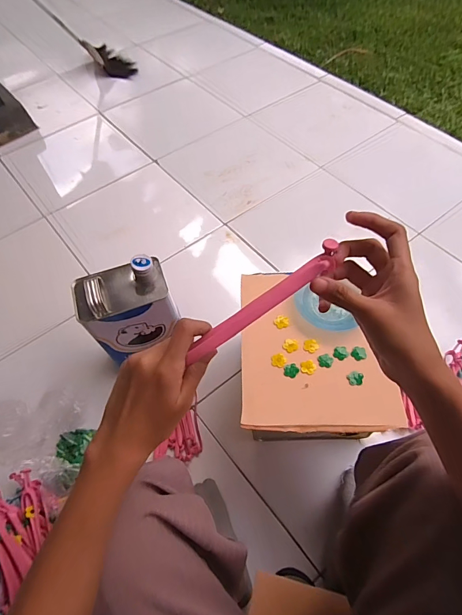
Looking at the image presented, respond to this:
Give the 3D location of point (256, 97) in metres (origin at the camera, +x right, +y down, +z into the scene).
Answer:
(0.108, -0.832, 1.474)

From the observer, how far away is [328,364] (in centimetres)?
53.6

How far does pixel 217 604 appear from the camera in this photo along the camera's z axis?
1.116 feet

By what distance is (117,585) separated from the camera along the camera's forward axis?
285 mm

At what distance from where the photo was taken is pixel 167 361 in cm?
27.9

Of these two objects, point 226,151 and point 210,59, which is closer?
point 226,151

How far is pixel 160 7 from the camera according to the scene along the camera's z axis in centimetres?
182.4

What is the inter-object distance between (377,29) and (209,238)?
1787mm

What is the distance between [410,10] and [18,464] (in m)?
2.752

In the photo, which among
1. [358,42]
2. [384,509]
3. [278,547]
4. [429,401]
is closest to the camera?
[429,401]

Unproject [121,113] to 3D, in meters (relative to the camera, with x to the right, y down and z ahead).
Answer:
(-0.435, -0.775, 1.522)

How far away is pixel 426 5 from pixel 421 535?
8.976 ft

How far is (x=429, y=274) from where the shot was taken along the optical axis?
6.725 feet

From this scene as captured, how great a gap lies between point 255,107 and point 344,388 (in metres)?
1.314

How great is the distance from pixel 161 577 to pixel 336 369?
1.154 ft

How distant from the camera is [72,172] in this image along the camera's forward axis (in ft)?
4.952

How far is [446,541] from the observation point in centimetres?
30.3

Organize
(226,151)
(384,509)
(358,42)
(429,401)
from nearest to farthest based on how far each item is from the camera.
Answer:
(429,401), (384,509), (226,151), (358,42)

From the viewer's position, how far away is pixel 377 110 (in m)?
1.301

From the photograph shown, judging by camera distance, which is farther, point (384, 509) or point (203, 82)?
point (203, 82)

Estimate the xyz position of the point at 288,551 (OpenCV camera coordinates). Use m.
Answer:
(0.104, 0.442, 0.601)

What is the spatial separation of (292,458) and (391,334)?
1.806ft

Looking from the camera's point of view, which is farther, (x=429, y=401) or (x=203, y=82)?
(x=203, y=82)
